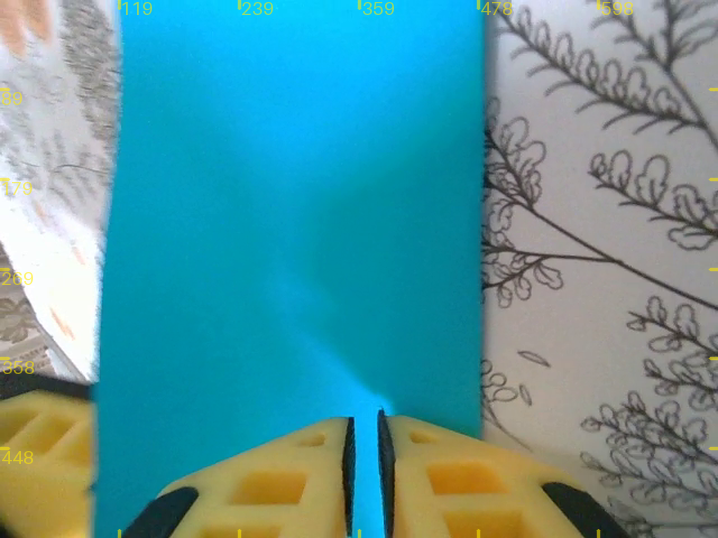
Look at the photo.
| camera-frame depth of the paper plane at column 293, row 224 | 9.1 cm |
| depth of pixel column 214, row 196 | 10.0 cm |
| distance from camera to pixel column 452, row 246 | 7.0 cm |
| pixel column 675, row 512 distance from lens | 6.3 cm |
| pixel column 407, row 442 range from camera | 7.6 cm |
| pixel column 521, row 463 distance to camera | 6.8 cm |
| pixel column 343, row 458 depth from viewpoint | 7.4 cm |
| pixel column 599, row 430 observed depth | 6.7 cm |
